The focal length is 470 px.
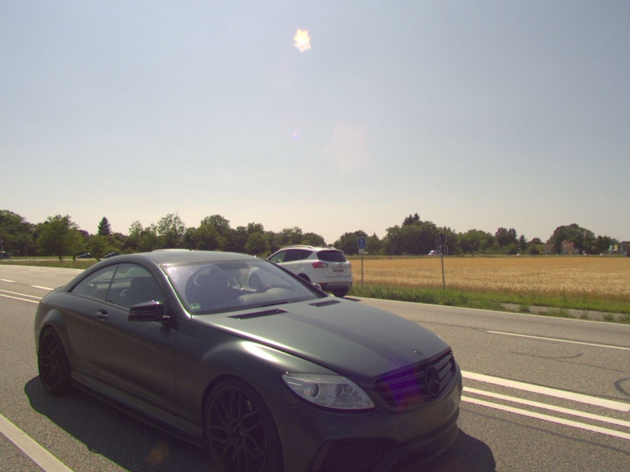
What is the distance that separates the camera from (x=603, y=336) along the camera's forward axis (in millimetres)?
8458

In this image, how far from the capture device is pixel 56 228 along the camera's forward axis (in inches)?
2824

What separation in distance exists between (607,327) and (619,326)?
0.72 meters

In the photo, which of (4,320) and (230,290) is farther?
(4,320)

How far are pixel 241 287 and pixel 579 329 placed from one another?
7.51 metres

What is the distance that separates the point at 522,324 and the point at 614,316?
572 centimetres

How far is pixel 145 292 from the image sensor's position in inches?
221

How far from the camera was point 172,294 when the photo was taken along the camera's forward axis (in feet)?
18.2

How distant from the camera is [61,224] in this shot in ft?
238

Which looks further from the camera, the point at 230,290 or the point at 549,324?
the point at 549,324

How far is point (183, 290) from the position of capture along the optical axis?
17.2 ft

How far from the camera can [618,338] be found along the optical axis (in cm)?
819

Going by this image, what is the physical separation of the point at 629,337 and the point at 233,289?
7.34 meters

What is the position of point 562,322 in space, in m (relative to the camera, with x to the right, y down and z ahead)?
(5.61, 1.90, 10.49)

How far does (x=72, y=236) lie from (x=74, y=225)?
183 centimetres

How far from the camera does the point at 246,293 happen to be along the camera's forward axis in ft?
17.3

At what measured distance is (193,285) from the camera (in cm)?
529

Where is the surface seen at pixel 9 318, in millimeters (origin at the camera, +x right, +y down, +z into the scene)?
(-6658, 1759, 10171)

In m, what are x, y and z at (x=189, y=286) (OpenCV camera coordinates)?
(-1.43, 0.56, 5.28)

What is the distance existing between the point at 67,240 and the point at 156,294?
7627cm
